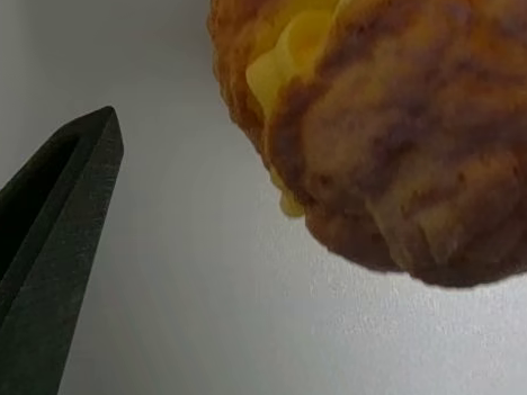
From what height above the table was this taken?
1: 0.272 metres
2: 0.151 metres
2

